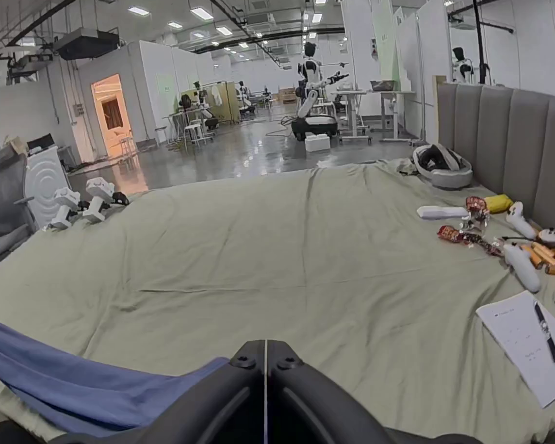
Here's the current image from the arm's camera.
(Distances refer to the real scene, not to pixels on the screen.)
Based on this photo, what's the distance between the point at <48, 160> and the point at <395, 203>?
Answer: They're about 10.0ft apart.
Would the point at <48, 160> be farther from the viewpoint than the point at <395, 203>? Yes or no?
Answer: yes
Quick one: depth of the point at <291, 27>?
Answer: Roughly 20.8ft from the viewpoint.
